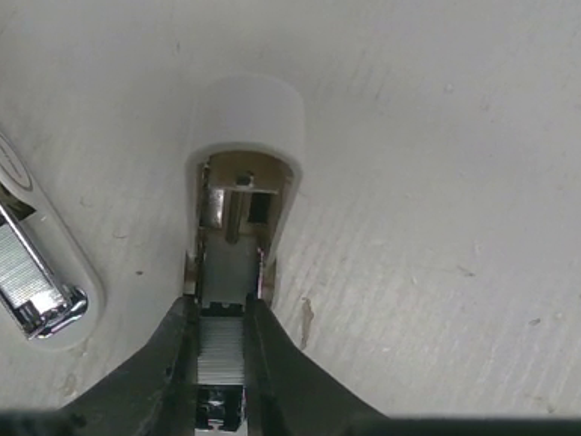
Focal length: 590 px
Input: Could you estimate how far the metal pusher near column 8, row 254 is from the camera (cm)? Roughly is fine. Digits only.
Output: 15
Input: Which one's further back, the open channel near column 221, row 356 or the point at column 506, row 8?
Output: point at column 506, row 8
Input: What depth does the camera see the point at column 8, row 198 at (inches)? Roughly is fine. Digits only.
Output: 6
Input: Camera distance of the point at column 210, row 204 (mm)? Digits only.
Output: 132
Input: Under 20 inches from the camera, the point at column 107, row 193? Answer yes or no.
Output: yes
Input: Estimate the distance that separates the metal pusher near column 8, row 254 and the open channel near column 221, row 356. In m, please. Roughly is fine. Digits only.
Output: 0.06
